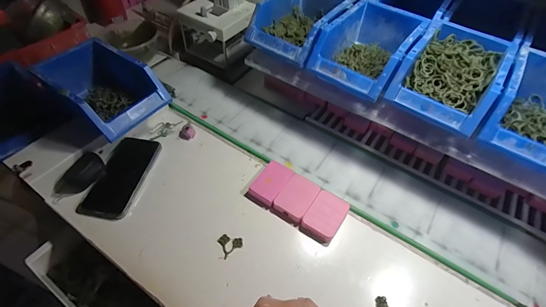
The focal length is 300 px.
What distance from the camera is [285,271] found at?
403 mm

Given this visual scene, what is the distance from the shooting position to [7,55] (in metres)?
0.563

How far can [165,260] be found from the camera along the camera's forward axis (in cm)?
40.8

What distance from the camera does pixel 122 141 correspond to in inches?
20.46

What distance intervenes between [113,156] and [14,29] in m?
0.335

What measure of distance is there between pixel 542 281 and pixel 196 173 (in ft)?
1.729

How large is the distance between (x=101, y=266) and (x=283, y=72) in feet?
1.429

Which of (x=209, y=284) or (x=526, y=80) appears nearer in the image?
(x=209, y=284)

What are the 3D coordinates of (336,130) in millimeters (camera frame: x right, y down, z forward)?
(124, -44, 578)

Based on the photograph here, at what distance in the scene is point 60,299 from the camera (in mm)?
453

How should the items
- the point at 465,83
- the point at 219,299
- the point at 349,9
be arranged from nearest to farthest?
1. the point at 219,299
2. the point at 465,83
3. the point at 349,9

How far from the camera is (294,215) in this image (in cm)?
44.4

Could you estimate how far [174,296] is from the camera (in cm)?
37.8

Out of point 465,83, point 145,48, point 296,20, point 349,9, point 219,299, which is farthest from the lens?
point 145,48

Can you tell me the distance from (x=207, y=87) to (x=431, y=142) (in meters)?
0.424

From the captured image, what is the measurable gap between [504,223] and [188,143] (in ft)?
1.735

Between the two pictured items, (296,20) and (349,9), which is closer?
(349,9)

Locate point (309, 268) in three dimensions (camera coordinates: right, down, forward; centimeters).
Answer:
(5.1, 15.9, 40.7)

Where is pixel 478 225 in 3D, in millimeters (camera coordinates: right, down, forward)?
(309, 108, 446)

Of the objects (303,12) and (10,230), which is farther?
(10,230)

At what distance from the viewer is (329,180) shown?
1.612ft

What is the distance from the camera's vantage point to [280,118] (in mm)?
583

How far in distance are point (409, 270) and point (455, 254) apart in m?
0.070
